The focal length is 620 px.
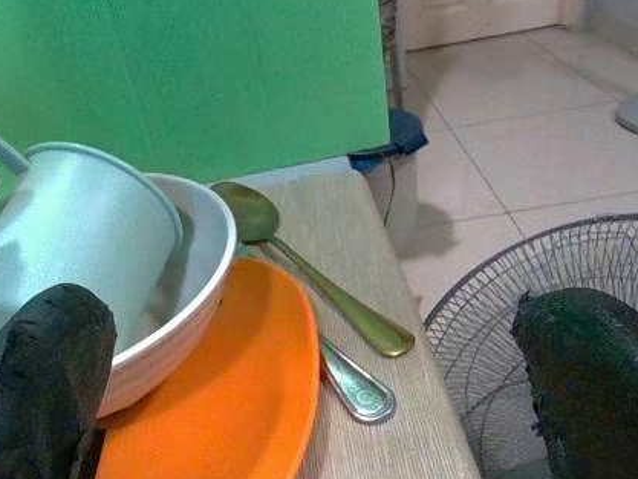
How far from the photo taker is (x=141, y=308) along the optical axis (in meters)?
0.27

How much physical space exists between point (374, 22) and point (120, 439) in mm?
298

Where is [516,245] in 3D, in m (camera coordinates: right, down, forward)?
(0.199, 0.007, 0.647)

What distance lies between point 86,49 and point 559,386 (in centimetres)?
39.1

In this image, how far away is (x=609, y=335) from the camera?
0.261ft

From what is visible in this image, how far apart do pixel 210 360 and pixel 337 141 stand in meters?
0.22

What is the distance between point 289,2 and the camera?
15.65 inches

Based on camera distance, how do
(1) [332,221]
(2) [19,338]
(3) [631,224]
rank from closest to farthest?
(2) [19,338], (1) [332,221], (3) [631,224]

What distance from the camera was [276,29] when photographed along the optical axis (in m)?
0.41

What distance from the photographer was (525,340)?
0.10 meters

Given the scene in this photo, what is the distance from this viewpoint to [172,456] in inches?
9.78

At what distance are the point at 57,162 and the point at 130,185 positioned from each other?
3.3cm

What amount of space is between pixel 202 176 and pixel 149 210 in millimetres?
185

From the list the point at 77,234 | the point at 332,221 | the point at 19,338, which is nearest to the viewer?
the point at 19,338

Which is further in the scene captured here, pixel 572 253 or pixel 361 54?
pixel 572 253

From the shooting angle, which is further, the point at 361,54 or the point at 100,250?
the point at 361,54

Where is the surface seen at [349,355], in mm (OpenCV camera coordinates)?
(14, 56, 298)

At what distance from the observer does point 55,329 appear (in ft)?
0.25

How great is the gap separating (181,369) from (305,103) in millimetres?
222

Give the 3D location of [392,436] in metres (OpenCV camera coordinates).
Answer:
(0.030, 0.082, 0.257)

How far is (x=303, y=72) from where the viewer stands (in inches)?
16.63

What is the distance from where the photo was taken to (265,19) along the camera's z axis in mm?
401

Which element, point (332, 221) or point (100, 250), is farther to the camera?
point (332, 221)
